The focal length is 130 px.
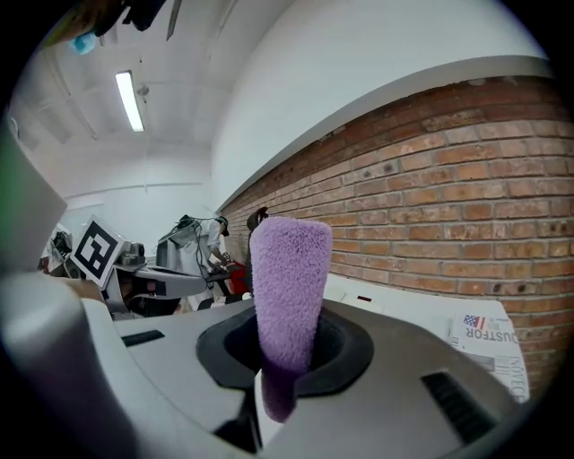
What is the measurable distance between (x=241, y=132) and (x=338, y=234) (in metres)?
1.262

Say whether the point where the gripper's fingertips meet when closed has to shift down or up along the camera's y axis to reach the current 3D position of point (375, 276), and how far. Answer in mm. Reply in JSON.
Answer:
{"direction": "down", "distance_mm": 147}

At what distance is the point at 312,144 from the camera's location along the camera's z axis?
672 millimetres

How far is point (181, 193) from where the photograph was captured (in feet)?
7.781

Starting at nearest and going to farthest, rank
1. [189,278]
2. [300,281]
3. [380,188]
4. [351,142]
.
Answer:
[300,281] < [189,278] < [380,188] < [351,142]

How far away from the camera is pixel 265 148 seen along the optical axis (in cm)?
78.5

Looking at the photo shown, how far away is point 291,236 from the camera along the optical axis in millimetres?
65

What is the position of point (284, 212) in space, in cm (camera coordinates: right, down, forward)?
(-2.4, -10.6, 94.0)

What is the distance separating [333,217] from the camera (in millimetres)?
631

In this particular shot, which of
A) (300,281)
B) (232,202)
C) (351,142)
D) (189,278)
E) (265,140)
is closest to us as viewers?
(300,281)

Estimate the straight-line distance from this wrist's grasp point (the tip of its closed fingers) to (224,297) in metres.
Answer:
1.205

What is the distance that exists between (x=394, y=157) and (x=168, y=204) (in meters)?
3.386

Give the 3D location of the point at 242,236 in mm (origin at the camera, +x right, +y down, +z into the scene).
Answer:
(-598, 107, 1720)

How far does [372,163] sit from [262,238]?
1.886 feet

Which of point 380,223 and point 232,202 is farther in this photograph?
point 232,202

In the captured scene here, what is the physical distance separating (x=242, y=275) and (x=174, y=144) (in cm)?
314.6

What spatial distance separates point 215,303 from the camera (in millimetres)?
931

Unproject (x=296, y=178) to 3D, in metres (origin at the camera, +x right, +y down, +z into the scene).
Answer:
(0.051, -0.306, 0.809)

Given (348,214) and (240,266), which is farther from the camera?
(240,266)

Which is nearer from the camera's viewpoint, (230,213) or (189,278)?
(189,278)

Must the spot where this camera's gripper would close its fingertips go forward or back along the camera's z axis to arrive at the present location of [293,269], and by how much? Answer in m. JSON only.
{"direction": "back", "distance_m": 0.045}

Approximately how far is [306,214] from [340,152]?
37.3 centimetres

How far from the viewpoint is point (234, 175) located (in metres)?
1.325

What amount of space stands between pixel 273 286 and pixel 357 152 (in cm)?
62.6

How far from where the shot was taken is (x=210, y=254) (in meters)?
1.316

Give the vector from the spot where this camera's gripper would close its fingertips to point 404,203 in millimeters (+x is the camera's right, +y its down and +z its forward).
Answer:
(412, -140, 274)

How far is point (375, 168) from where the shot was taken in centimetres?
44.6
